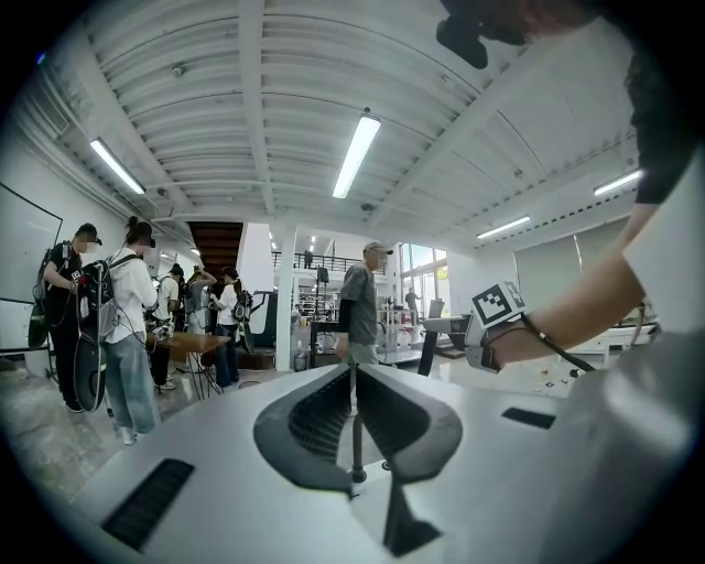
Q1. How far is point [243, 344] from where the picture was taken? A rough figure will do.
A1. Its depth is about 201 cm.

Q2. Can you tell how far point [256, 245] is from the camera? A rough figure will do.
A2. Somewhere near 320 cm.

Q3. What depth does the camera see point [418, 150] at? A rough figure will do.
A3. It's 160 cm away.

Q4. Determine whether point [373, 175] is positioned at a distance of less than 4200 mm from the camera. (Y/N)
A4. Y.

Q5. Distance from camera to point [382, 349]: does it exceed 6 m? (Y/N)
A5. N.

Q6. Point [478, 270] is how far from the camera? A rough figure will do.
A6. Estimated at 450 cm.

